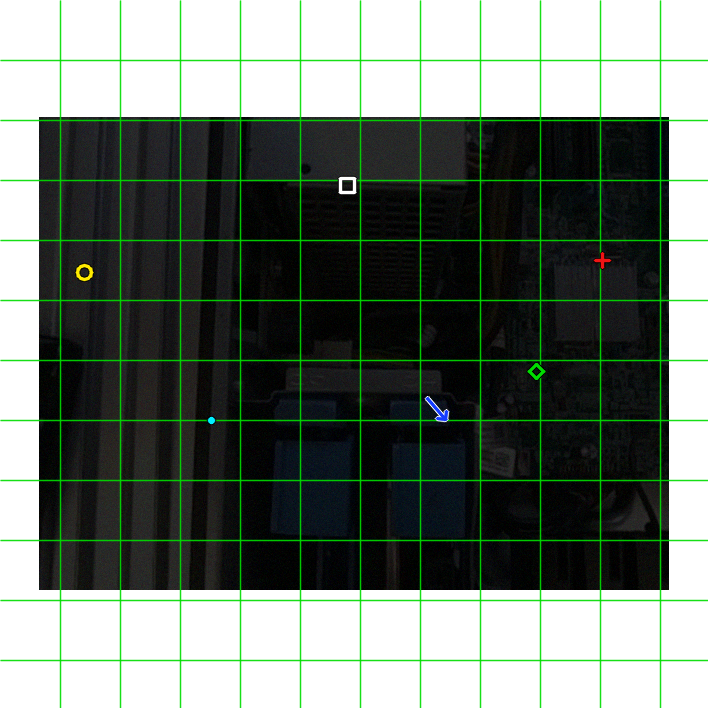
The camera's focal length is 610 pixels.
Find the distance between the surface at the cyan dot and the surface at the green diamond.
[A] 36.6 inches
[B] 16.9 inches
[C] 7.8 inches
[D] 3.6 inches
[C] 7.8 inches
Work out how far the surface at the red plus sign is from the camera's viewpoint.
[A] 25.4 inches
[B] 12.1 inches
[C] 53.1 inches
[B] 12.1 inches
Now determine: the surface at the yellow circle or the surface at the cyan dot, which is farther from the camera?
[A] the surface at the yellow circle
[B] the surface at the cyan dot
[A] the surface at the yellow circle
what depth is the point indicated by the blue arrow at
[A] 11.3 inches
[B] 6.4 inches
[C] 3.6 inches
[B] 6.4 inches
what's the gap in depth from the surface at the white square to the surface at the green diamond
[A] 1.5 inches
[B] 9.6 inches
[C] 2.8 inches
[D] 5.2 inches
[D] 5.2 inches
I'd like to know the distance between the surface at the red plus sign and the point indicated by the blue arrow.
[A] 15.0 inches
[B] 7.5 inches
[B] 7.5 inches
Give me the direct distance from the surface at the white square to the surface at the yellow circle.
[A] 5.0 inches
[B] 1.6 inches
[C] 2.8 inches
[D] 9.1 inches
[D] 9.1 inches
